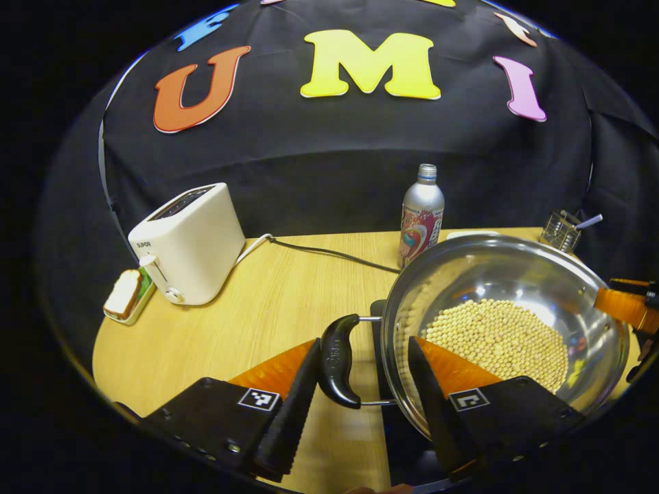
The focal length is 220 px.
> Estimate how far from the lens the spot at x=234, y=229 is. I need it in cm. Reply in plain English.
Measured from the camera, the spot at x=234, y=229 is 42.2 cm away.
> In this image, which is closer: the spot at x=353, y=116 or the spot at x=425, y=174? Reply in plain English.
Between the spot at x=425, y=174 and the spot at x=353, y=116, the nearer to the camera turns out to be the spot at x=425, y=174.
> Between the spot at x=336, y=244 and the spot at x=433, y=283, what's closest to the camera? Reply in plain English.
When the spot at x=336, y=244 and the spot at x=433, y=283 are compared by distance to the camera, the closer is the spot at x=433, y=283.
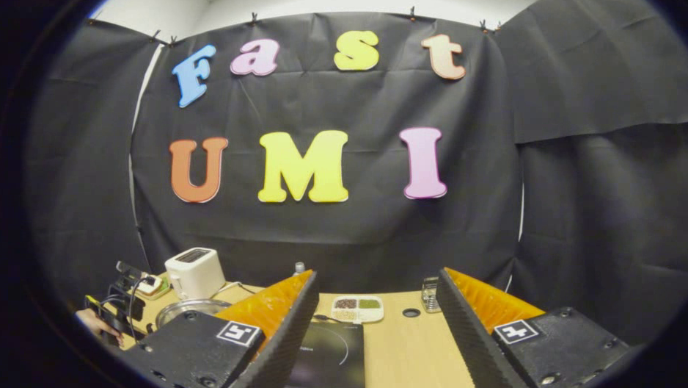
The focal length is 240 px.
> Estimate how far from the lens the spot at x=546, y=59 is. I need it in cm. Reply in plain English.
Measured from the camera, the spot at x=546, y=59 is 49.1 cm away.
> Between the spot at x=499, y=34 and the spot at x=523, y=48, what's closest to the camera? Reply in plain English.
When the spot at x=499, y=34 and the spot at x=523, y=48 are compared by distance to the camera, the closer is the spot at x=523, y=48.
